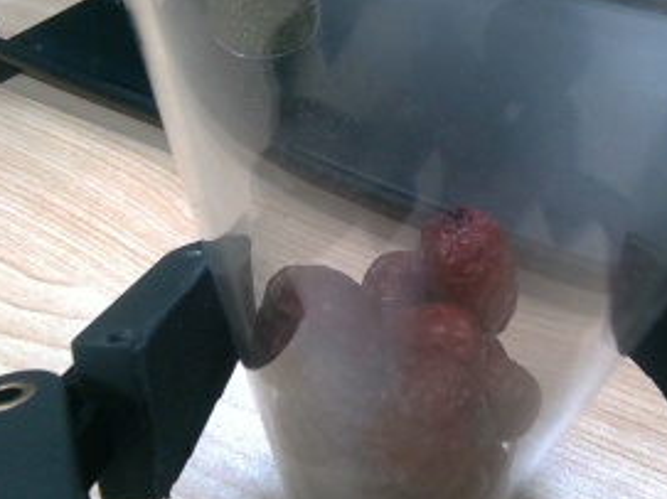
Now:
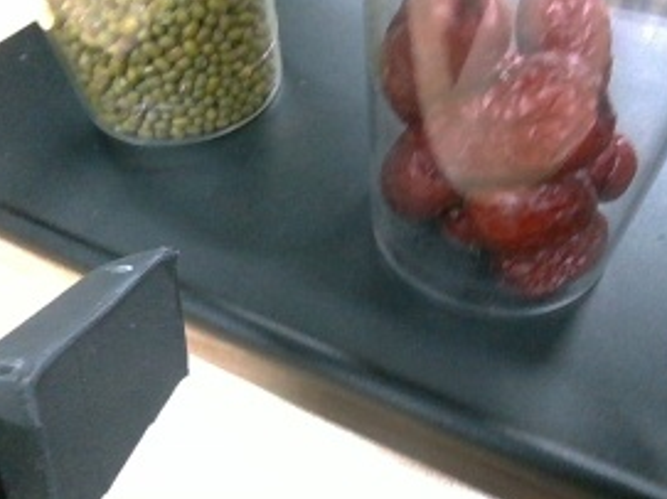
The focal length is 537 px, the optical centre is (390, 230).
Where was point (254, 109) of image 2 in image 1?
[300, 42]
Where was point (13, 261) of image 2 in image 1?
[122, 128]
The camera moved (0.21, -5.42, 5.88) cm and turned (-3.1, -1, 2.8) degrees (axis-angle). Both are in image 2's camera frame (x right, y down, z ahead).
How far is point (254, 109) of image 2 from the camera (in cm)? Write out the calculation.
Same point in image 1: (300, 42)
Lens distortion: small
Corrected for the turn = (300, 42) rotated by (3.1, 1, -2.8) degrees = (298, 14)
Shift in y = 14 - 109 = -95 px
Pixels from centre = 14 - 230 = -216 px
Depth = (focal length · move down - pixels from centre · move ahead) / shift = (537 · (-5.42) - (-216) · 5.88) / (-95) = (-2910.54 - (-1270.08)) / (-95) = -1640.46 / (-95) = 17.3 cm
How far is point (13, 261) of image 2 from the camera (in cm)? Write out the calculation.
Same point in image 1: (122, 128)
Lens distortion: small
Corrected for the turn = (122, 128) rotated by (3.1, 1, -2.8) degrees = (125, 112)
Shift in y = 112 - 261 = -149 px
Pixels from centre = 112 - 230 = -118 px
Depth = (focal length · move down - pixels from centre · move ahead) / shift = (537 · (-5.42) - (-118) · 5.88) / (-149) = (-2910.54 - (-693.84)) / (-149) = -2216.7 / (-149) = 14.9 cm
